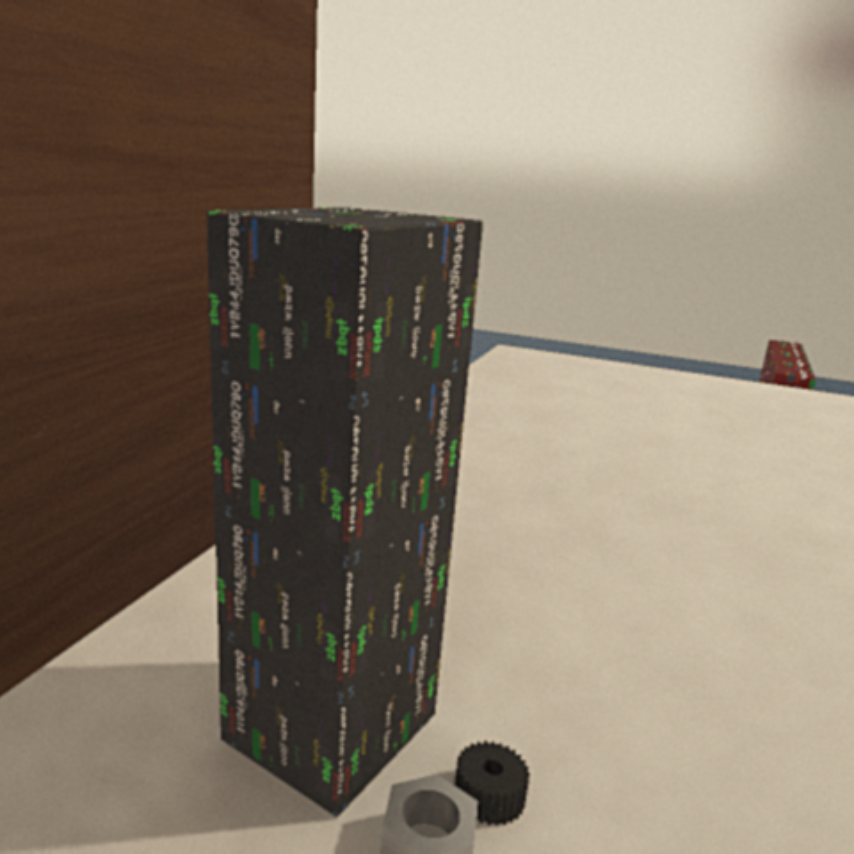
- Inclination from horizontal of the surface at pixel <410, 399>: 90°
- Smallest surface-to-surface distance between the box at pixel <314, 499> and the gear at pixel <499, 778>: 0.026 m
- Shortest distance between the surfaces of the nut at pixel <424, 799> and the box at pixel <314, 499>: 0.015 m
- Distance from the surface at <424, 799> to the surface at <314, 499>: 0.126 m
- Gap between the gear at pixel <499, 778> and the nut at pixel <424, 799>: 0.006 m
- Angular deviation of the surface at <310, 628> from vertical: 0°
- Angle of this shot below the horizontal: 20°
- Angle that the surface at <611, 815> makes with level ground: 0°
